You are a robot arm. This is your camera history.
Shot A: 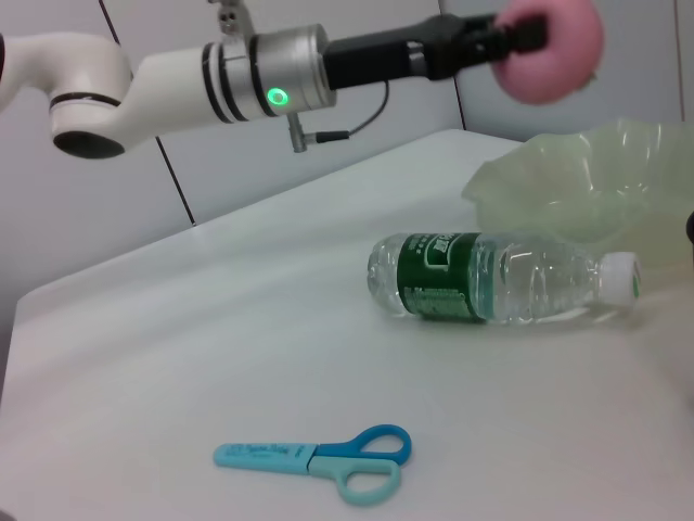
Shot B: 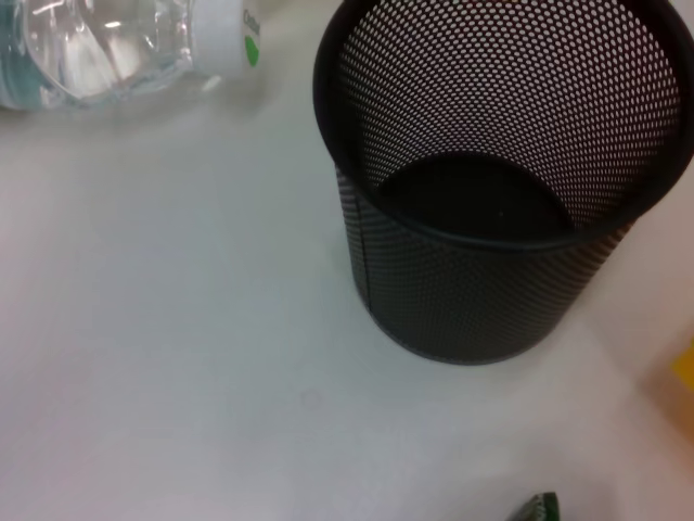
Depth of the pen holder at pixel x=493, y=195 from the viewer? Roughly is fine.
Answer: Roughly 0.24 metres.
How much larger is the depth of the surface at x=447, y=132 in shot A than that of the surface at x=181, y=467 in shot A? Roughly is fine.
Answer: Roughly 0.50 metres.
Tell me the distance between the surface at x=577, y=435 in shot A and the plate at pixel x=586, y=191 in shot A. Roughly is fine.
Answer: Roughly 0.30 metres.
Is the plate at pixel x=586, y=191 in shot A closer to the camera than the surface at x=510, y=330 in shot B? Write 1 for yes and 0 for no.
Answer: 0
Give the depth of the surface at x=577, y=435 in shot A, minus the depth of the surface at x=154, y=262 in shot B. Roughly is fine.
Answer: 0.10 metres.
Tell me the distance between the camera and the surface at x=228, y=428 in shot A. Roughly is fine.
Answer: Roughly 0.43 metres.
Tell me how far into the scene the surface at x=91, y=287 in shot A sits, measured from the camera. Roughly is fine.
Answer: Roughly 0.73 metres.
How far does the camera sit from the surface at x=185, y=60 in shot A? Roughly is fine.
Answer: Roughly 0.47 metres.
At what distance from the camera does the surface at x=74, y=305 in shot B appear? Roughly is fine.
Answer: Roughly 0.24 metres.
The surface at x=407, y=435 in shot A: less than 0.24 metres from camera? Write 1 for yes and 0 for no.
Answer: 0
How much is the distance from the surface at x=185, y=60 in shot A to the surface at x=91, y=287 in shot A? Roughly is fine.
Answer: Roughly 0.36 metres.
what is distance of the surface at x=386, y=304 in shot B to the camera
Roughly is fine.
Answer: Roughly 0.19 metres.
